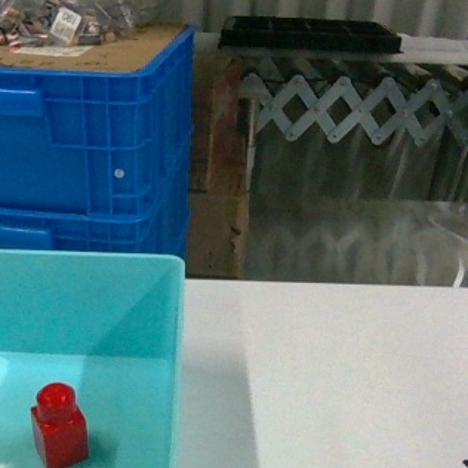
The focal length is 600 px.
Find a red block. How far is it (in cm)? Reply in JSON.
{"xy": [59, 427], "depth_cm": 39.3}
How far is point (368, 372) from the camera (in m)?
0.52
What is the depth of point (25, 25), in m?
0.80
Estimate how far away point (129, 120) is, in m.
0.62
